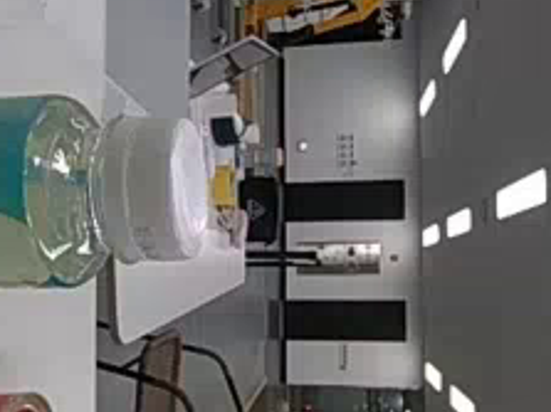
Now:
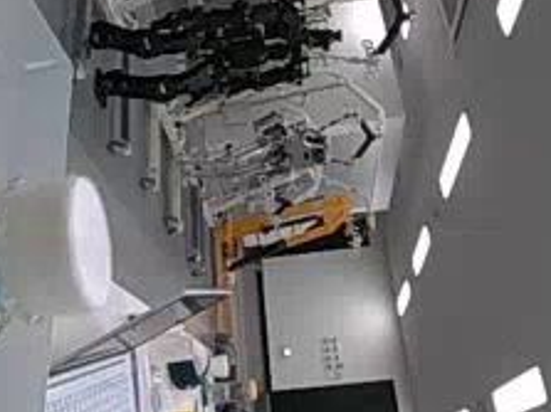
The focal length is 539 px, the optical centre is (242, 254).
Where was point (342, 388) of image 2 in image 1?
[352, 185]
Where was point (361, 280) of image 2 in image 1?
[386, 75]
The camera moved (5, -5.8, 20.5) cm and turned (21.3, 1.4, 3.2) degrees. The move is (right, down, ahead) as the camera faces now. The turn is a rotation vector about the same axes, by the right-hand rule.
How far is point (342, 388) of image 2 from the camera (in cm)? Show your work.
In image 1: (352, 185)
Lens distortion: small
With the camera's turn undone = (352, 185) rotated by (-21.3, -1.4, -3.2) degrees = (342, 382)
Disparity in y = 382 - 388 = -6 px, too small to triangulate
Depth ≈ 673.6 cm
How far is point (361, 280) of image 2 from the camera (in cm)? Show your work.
In image 1: (386, 75)
Lens distortion: small
With the camera's turn undone = (386, 75) rotated by (-21.3, -1.4, -3.2) degrees = (361, 275)
Disparity in y = 275 - 280 = -5 px, too small to triangulate
Depth ≈ 714.1 cm
